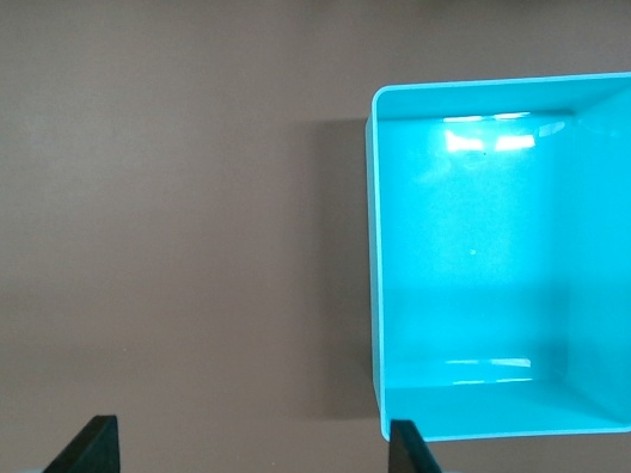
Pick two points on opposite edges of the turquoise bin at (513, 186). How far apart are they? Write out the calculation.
True span ≈ 31.7 cm
Edge pixels: (511, 80), (521, 434)
Apparent span = √((521 - 511)² + (434 - 80)²) = 354 px
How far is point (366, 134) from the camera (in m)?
0.47
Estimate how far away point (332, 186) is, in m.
0.49
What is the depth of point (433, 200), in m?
0.49
